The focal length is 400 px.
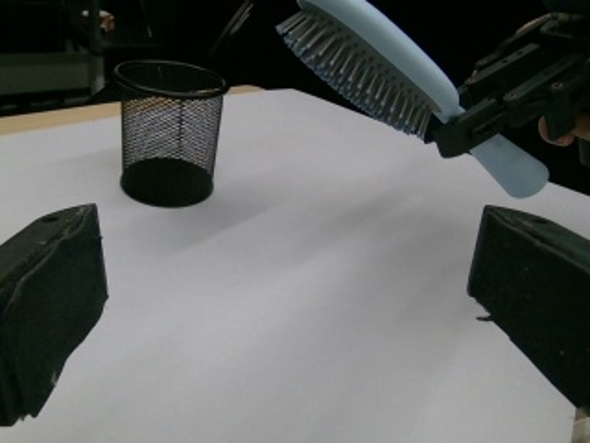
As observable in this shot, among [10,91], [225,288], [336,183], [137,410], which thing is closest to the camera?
[137,410]

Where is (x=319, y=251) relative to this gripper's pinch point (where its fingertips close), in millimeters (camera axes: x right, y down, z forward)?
(19, 22, 211)

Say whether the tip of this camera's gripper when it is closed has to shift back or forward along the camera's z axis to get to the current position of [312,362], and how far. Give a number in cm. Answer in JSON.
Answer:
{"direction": "forward", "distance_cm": 11.7}

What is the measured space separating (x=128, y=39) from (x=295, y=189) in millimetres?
1871

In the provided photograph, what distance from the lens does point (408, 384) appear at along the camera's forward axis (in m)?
0.232

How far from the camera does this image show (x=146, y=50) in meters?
1.856

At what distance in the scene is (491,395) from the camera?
238 millimetres

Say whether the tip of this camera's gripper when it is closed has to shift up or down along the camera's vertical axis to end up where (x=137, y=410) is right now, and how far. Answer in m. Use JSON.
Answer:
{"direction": "down", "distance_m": 0.087}

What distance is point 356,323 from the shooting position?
0.866ft

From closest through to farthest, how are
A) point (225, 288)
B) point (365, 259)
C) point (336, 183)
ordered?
point (225, 288)
point (365, 259)
point (336, 183)

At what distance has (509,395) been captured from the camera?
0.793 feet

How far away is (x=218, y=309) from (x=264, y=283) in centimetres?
4.2

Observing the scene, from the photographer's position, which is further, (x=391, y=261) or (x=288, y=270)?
(x=391, y=261)

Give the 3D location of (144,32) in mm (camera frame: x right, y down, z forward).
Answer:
(-802, -1010, 2067)

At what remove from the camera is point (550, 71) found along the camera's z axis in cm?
25.2

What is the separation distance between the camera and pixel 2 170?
0.322m

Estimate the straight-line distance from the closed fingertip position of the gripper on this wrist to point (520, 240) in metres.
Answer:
0.053

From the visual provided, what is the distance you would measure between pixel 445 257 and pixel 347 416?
19.4 centimetres

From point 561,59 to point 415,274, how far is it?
170 mm

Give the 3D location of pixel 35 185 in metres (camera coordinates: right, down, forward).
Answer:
(-0.215, -0.030, 0.314)

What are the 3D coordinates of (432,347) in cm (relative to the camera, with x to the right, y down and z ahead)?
(8.6, 8.0, 26.1)

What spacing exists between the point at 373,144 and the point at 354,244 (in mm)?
261

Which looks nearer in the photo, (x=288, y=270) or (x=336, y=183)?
(x=288, y=270)

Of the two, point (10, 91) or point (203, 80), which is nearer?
point (203, 80)

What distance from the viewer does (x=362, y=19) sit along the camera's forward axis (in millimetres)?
208

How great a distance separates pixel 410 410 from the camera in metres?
0.218

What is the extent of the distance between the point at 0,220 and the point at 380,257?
0.950 ft
